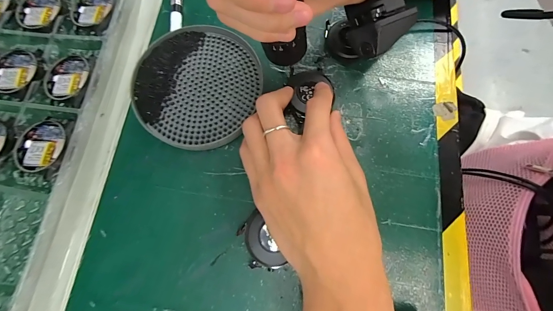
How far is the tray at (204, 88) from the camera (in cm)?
26.4
